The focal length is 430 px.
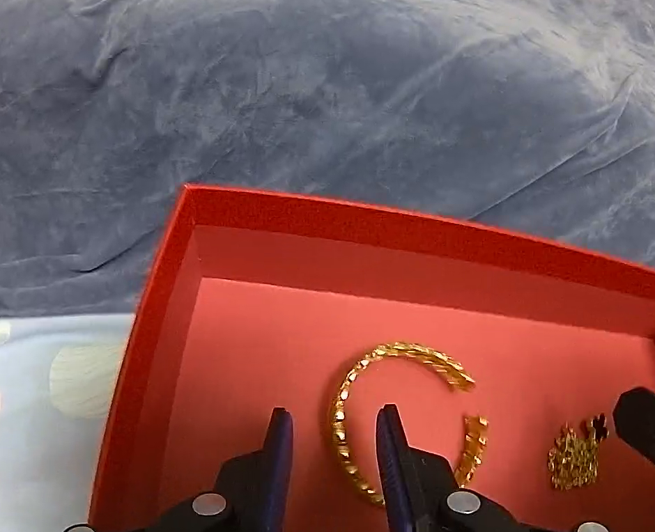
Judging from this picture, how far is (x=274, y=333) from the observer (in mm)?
161

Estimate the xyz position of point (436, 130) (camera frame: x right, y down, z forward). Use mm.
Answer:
(132, -169, 502)

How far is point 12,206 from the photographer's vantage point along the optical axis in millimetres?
552

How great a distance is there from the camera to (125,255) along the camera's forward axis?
60.6 centimetres

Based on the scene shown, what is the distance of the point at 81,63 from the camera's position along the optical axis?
1.430 feet

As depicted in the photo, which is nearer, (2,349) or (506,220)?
(2,349)

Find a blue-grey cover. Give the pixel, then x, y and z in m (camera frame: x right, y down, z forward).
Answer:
[295, 57], at (-0.036, -0.241, 0.456)

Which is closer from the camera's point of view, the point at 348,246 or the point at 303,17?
the point at 348,246

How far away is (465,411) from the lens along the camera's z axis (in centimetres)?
15.3

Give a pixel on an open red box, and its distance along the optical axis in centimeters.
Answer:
[401, 224], 15.2 centimeters

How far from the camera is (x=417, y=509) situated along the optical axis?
2.86 inches

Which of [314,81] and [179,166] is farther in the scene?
[179,166]

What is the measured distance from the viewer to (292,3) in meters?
0.44

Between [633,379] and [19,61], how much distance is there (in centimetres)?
69.7

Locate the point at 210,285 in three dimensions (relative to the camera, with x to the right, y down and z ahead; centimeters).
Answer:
(-4.7, 0.7, 17.0)

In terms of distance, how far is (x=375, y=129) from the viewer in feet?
1.65

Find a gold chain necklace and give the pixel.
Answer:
(575, 461)

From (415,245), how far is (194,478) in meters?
0.11

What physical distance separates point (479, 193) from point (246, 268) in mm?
454

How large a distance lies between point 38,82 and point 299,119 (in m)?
0.36

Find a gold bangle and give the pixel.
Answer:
[405,351]
